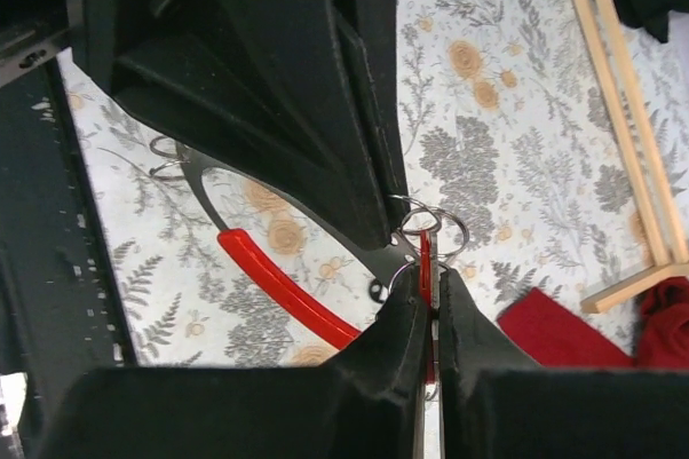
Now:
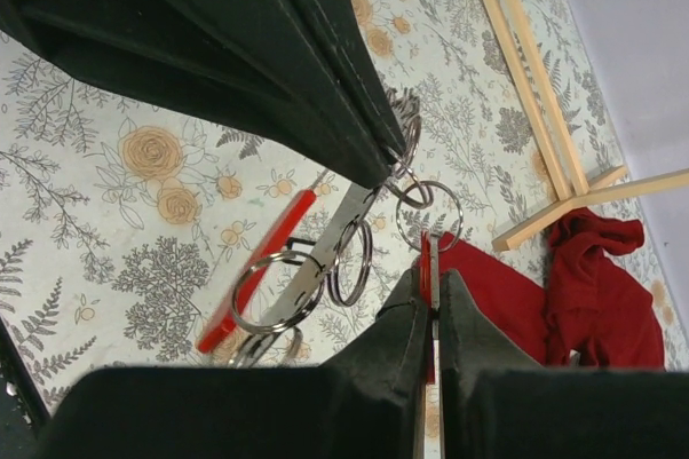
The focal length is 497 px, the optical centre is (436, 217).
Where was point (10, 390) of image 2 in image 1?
hidden
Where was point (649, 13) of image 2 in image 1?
out of view
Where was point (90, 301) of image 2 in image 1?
[201, 318]
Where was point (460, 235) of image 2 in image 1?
[548, 291]
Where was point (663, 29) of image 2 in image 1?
out of view
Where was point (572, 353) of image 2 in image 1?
hidden
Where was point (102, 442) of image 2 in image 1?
on the gripper
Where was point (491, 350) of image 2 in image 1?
on the gripper
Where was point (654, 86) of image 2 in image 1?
out of view
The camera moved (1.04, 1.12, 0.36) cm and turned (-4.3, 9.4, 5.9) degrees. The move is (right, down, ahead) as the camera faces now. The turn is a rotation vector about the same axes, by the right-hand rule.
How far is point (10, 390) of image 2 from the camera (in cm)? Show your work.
Match in image 1: hidden, so can't triangulate
Depth by eye ~ 28.6 cm
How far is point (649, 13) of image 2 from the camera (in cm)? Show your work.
Match in image 1: out of view, so can't triangulate
Depth by eye ~ 65.5 cm
